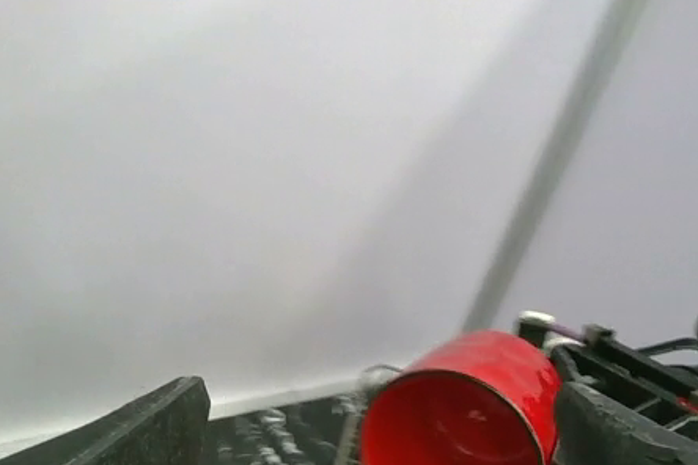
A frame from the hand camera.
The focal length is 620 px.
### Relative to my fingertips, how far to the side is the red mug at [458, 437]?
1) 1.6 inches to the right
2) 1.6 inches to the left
1

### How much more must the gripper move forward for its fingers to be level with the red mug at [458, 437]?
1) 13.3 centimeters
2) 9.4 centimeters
2

